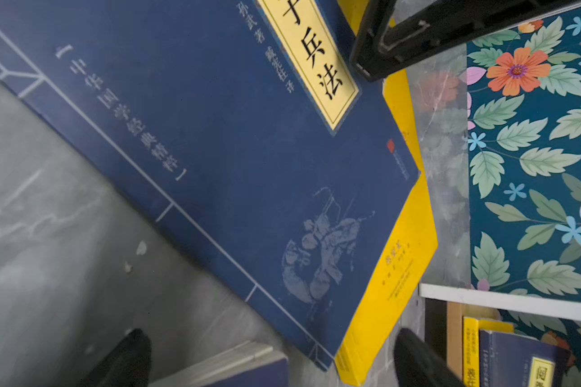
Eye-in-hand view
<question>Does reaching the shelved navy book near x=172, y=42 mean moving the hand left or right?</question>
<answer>Left.</answer>
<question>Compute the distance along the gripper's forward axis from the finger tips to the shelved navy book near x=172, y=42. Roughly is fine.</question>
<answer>~5 centimeters.</answer>
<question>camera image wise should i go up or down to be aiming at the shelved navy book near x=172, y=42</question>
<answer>Up.</answer>
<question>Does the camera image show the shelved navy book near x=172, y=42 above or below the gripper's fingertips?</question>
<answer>Above.</answer>
